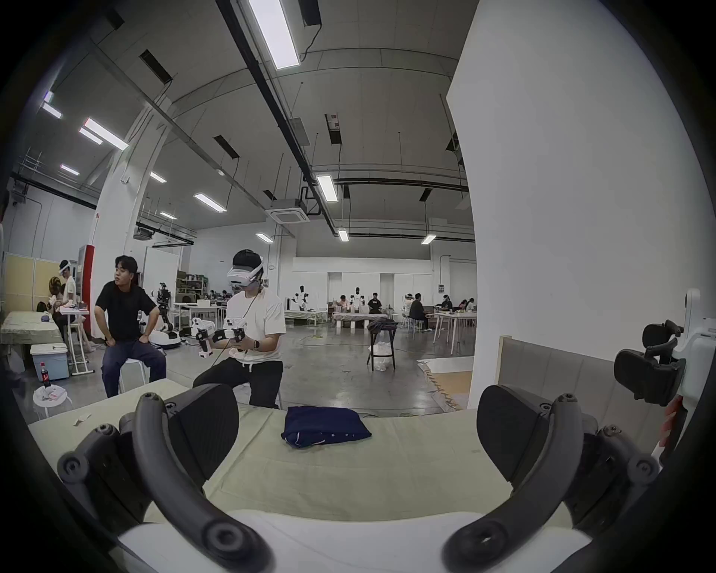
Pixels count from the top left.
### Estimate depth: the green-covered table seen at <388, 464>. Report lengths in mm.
544mm

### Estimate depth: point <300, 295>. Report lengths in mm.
8775mm

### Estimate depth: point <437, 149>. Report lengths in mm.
5043mm

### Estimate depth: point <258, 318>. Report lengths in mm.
1231mm

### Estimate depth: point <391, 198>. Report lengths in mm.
8412mm

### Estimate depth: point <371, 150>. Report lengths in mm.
5402mm

